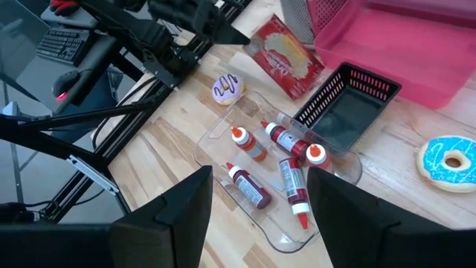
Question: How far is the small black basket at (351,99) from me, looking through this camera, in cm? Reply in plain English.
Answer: Looking through the camera, the small black basket at (351,99) is about 46.6 cm away.

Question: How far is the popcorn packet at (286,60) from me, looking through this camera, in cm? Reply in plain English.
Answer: Looking through the camera, the popcorn packet at (286,60) is about 49.4 cm away.

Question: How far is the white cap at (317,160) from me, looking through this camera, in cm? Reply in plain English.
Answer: Looking through the camera, the white cap at (317,160) is about 34.8 cm away.

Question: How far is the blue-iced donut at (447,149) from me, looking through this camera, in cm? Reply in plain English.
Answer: Looking through the camera, the blue-iced donut at (447,149) is about 34.1 cm away.

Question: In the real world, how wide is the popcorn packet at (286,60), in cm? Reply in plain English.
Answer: A grasp on the popcorn packet at (286,60) requires a jaw opening of about 9.2 cm.

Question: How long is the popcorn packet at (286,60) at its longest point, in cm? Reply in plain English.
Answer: The physical length of the popcorn packet at (286,60) comes to roughly 16.4 cm.

